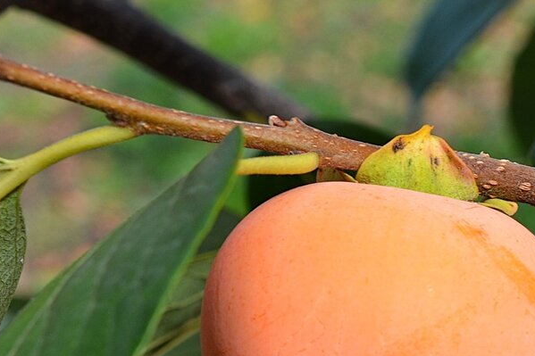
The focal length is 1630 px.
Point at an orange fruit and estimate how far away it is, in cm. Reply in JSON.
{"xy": [387, 336], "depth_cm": 30.6}
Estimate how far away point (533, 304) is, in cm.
31.9
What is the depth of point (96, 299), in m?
0.301
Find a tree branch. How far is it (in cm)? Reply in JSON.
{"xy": [485, 166], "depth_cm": 33.9}
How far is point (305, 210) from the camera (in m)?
0.315
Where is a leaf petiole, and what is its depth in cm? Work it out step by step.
Position in the image: (279, 164)
Opposite edges: (237, 168), (319, 161)
Size in the image = √((319 - 237)² + (168 - 161)²) = 82 px
Actual size ≈ 1.6 cm
Distance = focal length × actual size / size in the image = 1630 × 1.6 / 82 = 31.8 cm
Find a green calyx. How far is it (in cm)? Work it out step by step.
Position in the image: (424, 169)
Opposite edges: (369, 154), (515, 204)
Size in the image = √((515 - 369)² + (204 - 154)²) = 154 px
Actual size ≈ 3.2 cm
Distance = focal length × actual size / size in the image = 1630 × 3.2 / 154 = 33.9 cm
